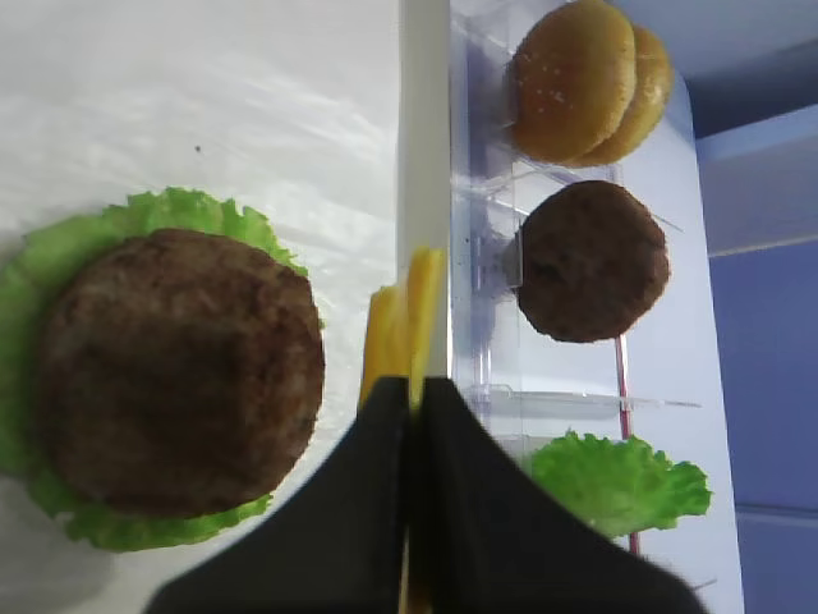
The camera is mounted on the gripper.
Q: open gripper how much for the patty at 180,361 (centimetres)? Format: JSON
A: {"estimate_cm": 8.8}
Q: Can you tell how far the patty at 180,361 is from the camera (centimetres)? Format: JSON
A: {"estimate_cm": 18.5}
